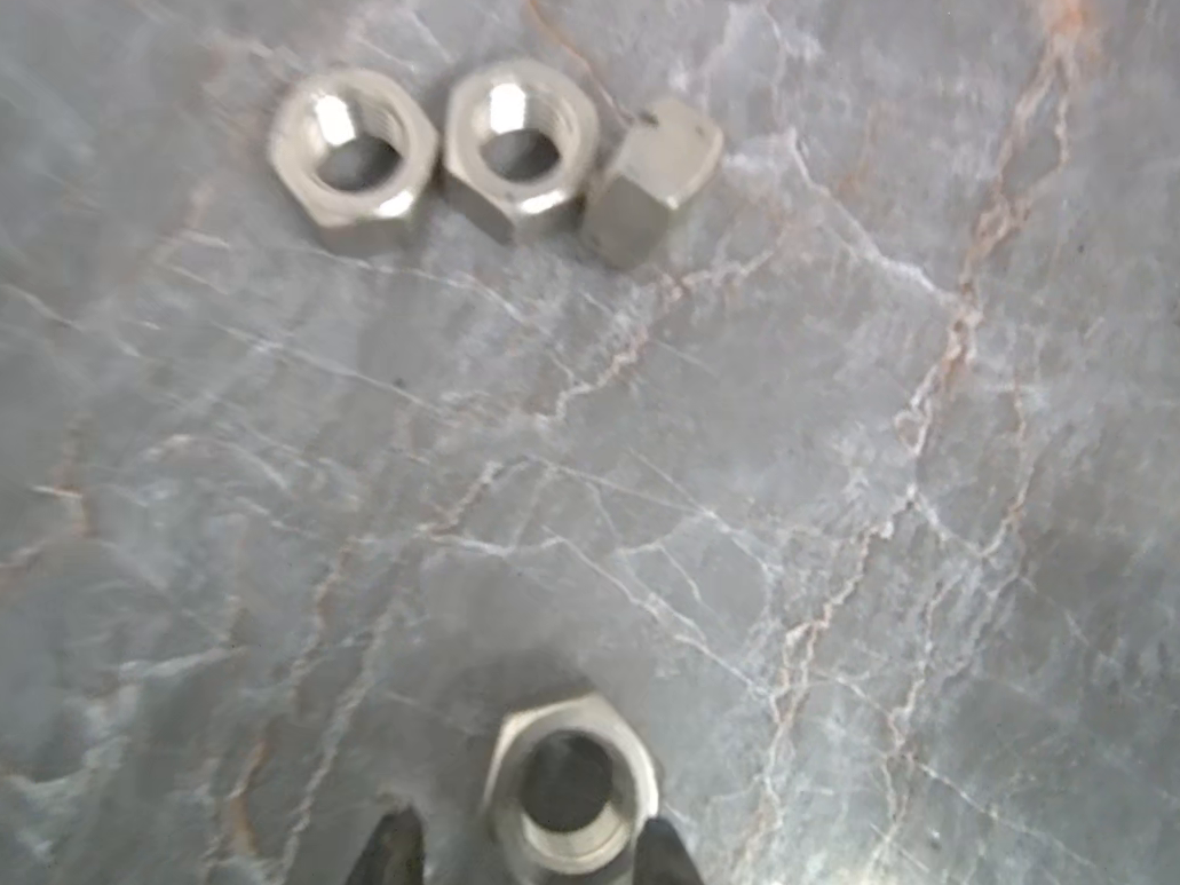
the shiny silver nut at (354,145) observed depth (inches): 5
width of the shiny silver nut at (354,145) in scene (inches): 1
